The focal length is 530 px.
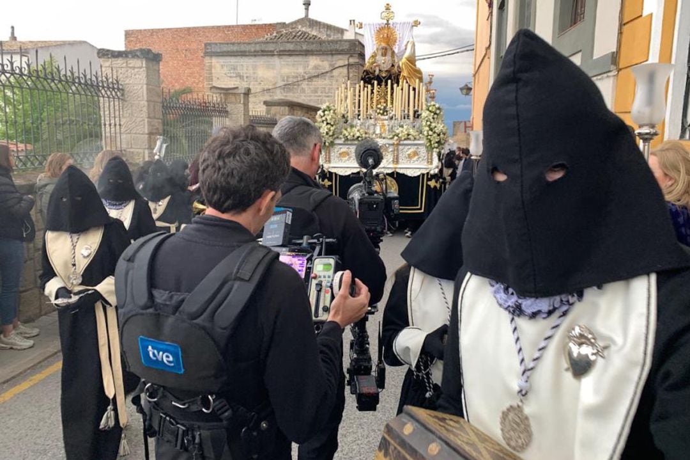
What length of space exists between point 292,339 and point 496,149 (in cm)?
78

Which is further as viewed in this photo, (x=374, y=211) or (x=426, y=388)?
(x=374, y=211)

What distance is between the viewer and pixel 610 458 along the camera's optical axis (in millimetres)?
1193

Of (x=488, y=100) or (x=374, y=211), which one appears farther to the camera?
(x=374, y=211)

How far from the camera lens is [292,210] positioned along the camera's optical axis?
268cm

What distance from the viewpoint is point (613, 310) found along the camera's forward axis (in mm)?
1245

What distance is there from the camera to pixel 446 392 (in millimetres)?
1649

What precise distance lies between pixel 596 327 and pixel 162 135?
348 inches

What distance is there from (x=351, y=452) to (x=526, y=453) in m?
2.24

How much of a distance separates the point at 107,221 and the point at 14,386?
2189 mm

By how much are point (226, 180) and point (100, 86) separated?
263 inches

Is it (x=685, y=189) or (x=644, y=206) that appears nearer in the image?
(x=644, y=206)

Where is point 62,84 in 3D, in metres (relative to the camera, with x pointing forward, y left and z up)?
(6.36, 3.37, 1.74)

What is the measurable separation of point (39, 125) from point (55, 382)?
3260 mm

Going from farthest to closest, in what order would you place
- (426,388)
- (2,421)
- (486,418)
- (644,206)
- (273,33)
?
(273,33) → (2,421) → (426,388) → (486,418) → (644,206)

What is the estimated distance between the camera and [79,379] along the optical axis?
303 cm

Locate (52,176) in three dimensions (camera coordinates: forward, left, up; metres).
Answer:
(5.27, 2.89, 0.52)

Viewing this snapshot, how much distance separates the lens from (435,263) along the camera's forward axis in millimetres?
2164

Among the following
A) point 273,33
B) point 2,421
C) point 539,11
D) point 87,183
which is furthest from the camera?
point 273,33

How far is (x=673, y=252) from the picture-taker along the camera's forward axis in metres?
1.18

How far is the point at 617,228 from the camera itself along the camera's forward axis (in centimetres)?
123

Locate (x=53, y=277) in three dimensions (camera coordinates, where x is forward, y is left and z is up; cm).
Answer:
(310, 169, -28)

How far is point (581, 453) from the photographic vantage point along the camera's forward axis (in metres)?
1.23
